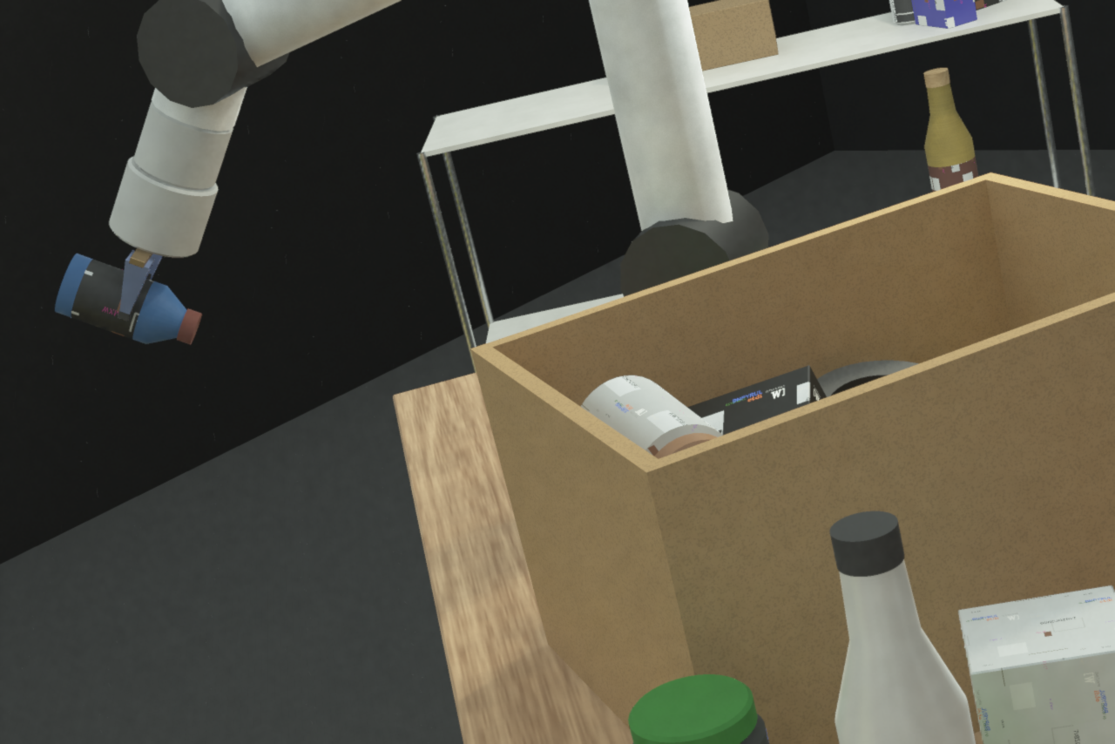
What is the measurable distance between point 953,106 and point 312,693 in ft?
4.572

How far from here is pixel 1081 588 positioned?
3.606 ft

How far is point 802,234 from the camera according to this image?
4890mm

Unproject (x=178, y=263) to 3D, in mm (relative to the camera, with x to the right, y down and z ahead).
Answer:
(-828, -237, 4206)

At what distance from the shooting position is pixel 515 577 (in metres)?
1.448

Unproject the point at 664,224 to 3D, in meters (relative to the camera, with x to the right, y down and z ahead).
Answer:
(0.082, -0.114, 1.485)

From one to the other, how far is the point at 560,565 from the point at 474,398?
0.657m

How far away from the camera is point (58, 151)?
399.5cm

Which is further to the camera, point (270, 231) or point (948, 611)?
point (270, 231)

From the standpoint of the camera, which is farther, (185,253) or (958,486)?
(185,253)

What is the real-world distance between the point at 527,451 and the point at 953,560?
28.2 centimetres

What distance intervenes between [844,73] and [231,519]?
246.1 cm

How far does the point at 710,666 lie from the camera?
102.6 centimetres

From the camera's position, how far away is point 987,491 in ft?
3.484

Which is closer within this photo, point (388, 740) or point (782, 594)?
point (782, 594)

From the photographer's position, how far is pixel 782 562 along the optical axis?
1027 millimetres

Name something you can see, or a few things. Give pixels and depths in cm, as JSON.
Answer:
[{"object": "bottle", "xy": [102, 301], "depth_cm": 171.1}]

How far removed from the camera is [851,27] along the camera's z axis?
247.3cm
